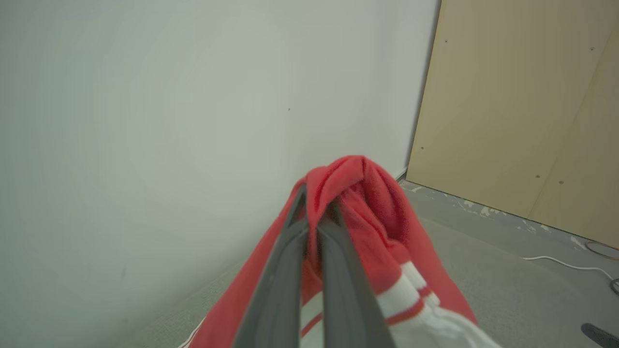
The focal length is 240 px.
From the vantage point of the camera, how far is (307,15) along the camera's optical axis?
525 millimetres

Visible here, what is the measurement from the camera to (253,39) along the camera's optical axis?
44.5 cm

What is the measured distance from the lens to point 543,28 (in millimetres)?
800

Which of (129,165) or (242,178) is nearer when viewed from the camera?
(129,165)

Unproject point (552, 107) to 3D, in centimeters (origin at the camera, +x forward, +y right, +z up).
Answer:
(85.3, 94.0, 30.0)

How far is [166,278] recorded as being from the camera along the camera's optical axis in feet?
1.456

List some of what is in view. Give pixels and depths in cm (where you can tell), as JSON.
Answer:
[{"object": "red garment", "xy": [367, 203]}, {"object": "beige panel", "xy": [522, 106], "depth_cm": 90.9}]

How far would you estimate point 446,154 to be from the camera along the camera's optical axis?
1156 mm

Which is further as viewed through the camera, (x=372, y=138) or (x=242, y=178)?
(x=372, y=138)

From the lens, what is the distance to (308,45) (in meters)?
0.555

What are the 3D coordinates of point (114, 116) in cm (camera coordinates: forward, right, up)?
(31.8, -27.4, 9.6)

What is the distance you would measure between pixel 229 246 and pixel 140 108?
13.28 inches

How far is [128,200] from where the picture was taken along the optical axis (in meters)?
0.360

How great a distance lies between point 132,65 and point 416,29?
3.677ft

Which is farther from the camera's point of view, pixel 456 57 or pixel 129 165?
pixel 456 57

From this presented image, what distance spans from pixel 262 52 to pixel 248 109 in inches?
4.67

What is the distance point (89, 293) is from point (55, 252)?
90 millimetres

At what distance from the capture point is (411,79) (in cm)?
110.9
